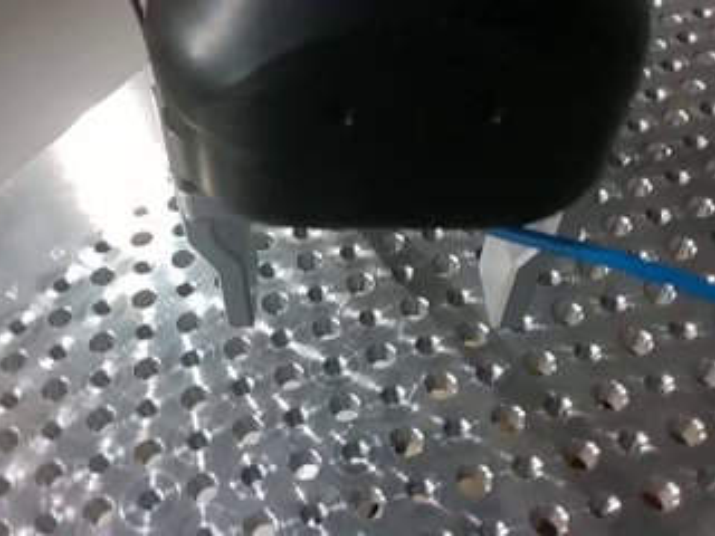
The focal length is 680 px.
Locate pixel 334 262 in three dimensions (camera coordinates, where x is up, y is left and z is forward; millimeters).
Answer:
(2, 8, 228)

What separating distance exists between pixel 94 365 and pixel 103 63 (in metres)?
0.168

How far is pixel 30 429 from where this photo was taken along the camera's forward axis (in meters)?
0.196

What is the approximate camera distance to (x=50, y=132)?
0.286m

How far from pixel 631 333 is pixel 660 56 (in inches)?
5.31

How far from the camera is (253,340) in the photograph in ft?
0.689

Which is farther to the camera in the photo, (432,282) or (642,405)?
(432,282)

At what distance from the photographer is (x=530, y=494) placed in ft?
0.572

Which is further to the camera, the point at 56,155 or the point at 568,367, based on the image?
the point at 56,155

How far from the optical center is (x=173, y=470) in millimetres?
185

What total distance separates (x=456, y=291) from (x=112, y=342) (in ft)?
0.365

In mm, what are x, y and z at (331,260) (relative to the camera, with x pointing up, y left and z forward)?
(3, 9, 228)

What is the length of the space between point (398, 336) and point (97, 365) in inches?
3.73

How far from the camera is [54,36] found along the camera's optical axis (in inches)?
13.16

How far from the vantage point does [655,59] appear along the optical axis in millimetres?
279

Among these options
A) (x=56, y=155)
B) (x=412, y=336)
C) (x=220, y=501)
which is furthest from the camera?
(x=56, y=155)

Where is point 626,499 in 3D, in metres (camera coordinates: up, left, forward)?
(-0.058, -0.067, 0.172)

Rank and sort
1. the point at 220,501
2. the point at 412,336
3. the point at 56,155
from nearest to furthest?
1. the point at 220,501
2. the point at 412,336
3. the point at 56,155

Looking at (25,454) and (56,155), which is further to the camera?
(56,155)

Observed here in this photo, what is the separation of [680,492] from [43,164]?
0.250 m

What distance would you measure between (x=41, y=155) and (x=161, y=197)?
0.208 feet

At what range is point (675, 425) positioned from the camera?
0.184m

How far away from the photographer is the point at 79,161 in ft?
0.890
